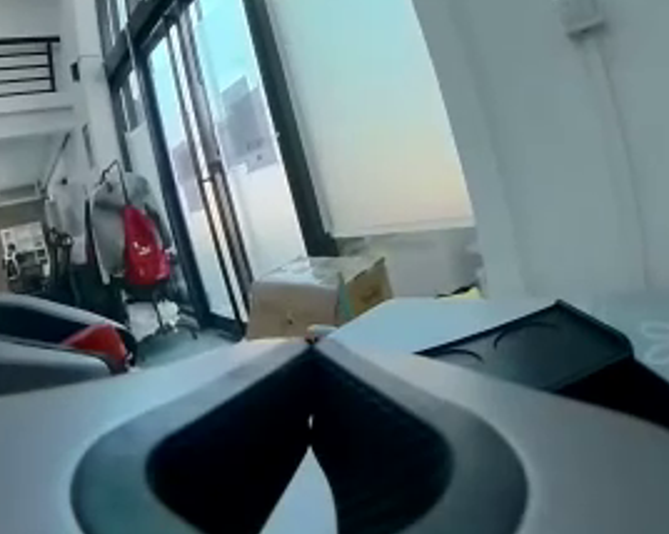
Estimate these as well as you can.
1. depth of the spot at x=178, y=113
2.34 m
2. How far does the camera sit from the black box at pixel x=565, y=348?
0.38 m
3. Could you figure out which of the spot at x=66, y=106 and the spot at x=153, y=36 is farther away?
The spot at x=66, y=106
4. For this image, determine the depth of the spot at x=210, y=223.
2.42 m
